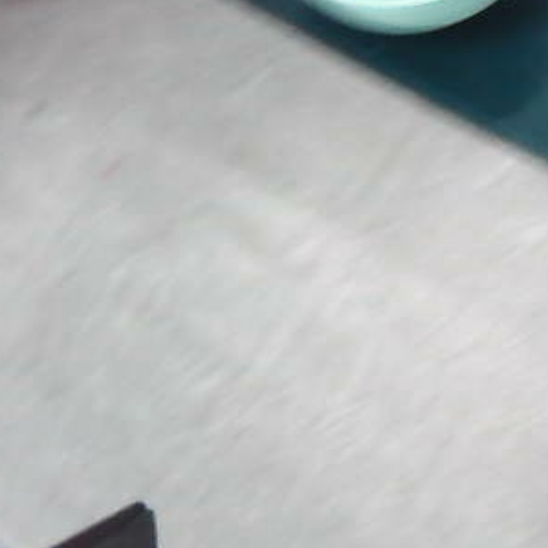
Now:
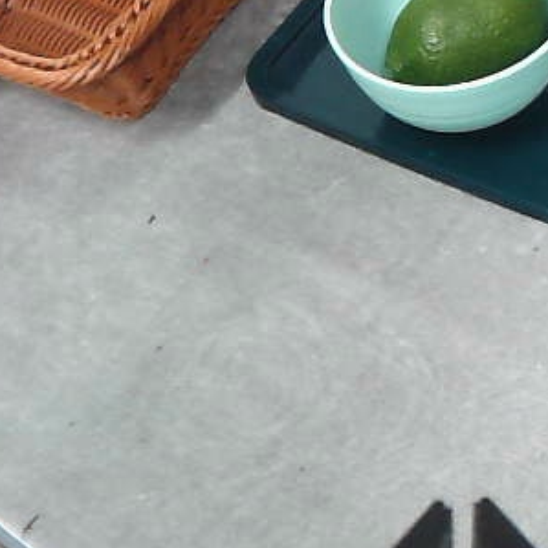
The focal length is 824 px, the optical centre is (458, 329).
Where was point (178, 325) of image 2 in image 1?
[86, 252]
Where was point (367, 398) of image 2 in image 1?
[311, 354]
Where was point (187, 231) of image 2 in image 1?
[86, 128]
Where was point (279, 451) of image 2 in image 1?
[214, 412]
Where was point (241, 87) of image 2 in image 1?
out of view
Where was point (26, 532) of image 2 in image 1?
out of view
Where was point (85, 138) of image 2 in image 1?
out of view
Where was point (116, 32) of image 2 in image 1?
out of view
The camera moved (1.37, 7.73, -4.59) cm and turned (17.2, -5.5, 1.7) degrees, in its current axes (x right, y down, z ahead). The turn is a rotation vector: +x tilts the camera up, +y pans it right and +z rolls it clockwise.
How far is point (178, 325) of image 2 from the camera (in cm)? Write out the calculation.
In image 1: (86, 252)
Lens distortion: small
Corrected for the turn = (86, 252) rotated by (-17.2, 5.5, -1.7) degrees = (174, 510)
Shift in y = 510 − 325 = 185 px
Pixels from centre = 510 − 329 = 181 px
Depth = (focal length × move down − pixels from centre × move ahead) / shift = (824 × 7.73 − 181 × (-4.59)) / 185 = (6369.52 − (-830.79)) / 185 = 7200.31 / 185 = 38.9 cm
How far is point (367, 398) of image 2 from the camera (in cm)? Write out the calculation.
In image 1: (311, 354)
Lens distortion: small
Corrected for the turn = (311, 354) rotated by (-17.2, 5.5, -1.7) degrees = (391, 613)
Shift in y = 613 − 398 = 215 px
Pixels from centre = 613 − 329 = 284 px
Depth = (focal length × move down − pixels from centre × move ahead) / shift = (824 × 7.73 − 284 × (-4.59)) / 215 = (6369.52 − (-1303.56)) / 215 = 7673.08 / 215 = 35.7 cm
